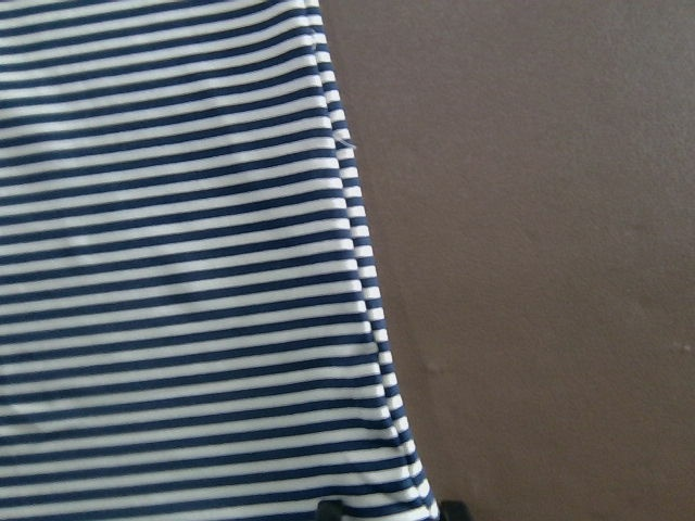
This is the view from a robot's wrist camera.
In three-dimensional space, how far apart are the surface at (187, 494) and the surface at (371, 448)?
(A) 6 cm
(B) 4 cm
(C) 14 cm
(D) 9 cm
A
Can you tell if the surface at (278, 443) is more than 35 cm away from the camera?
(A) Yes
(B) No
B
How far into the scene is the surface at (421, 413), counting from the camera?
(A) 15 cm
(B) 8 cm
A
I'd like to know the distance between the surface at (533, 230) and the surface at (421, 413).
(A) 4 cm
(B) 7 cm
B
From the surface at (527, 194), how far is the surface at (278, 443)?
(A) 6 cm
(B) 11 cm
B
Report the depth value at the surface at (533, 230).
(A) 16 cm
(B) 24 cm
A
How far away does the surface at (371, 448) sit from the point where this was shot?
(A) 26 cm
(B) 44 cm
(C) 15 cm
(D) 76 cm
C
